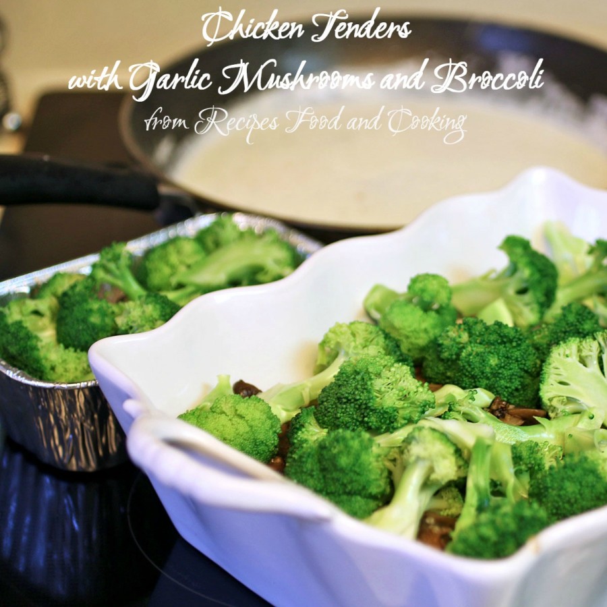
What's the camera's distance to the broccoli stem located at (299, 392)? Tell me briefly.
Estimated at 530 mm.
Depth reading at the dish handle located at (216, 470)? Tell me briefly.
415 mm.
